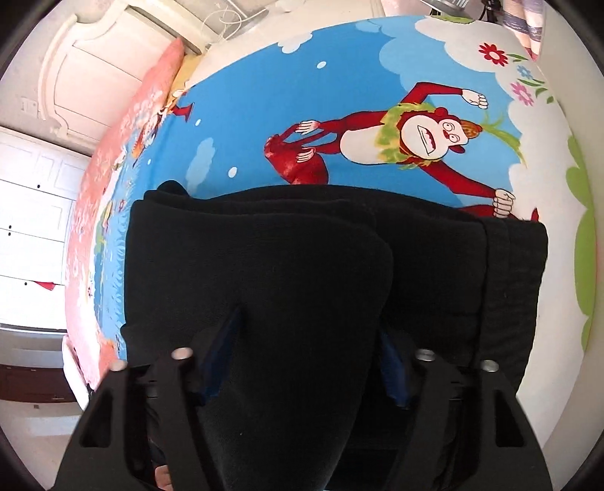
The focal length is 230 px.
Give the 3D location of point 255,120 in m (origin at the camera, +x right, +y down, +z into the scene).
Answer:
(-0.056, -0.152, 0.236)

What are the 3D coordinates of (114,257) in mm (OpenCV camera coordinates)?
(-433, 13, 407)

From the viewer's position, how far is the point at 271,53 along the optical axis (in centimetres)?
25.0

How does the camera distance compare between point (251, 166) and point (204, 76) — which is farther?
point (204, 76)

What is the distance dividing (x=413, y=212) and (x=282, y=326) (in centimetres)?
9.2

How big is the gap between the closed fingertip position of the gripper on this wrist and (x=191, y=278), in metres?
0.078

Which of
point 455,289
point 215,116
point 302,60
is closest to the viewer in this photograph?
point 455,289

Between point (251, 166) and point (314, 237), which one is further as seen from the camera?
point (251, 166)

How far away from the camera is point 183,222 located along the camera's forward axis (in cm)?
15.1

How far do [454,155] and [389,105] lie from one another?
0.239 feet

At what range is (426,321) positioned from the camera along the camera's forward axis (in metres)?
0.105

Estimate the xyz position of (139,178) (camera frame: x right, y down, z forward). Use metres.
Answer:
(-0.349, -0.156, 0.389)

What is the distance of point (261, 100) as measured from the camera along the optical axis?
239 mm

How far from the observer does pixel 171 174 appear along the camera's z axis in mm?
310

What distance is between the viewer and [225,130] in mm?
260

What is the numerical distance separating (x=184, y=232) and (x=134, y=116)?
0.757 metres

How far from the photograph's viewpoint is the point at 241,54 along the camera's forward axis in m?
0.357

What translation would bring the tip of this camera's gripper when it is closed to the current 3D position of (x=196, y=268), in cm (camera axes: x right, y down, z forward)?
(-7.0, -2.5, 1.1)

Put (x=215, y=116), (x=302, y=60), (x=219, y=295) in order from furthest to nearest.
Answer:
(x=215, y=116)
(x=302, y=60)
(x=219, y=295)

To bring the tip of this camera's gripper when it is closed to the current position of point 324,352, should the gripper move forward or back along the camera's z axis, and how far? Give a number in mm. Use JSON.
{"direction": "back", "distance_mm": 27}

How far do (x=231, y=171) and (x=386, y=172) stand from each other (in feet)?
0.533

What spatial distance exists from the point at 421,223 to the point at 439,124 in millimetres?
103

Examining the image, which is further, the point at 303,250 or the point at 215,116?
the point at 215,116

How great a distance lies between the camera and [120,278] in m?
0.373

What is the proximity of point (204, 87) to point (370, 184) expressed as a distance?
14.88 inches

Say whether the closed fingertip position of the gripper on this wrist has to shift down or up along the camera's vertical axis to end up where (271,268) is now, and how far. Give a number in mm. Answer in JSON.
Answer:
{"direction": "up", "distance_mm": 28}

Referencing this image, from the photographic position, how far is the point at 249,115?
24.3 centimetres
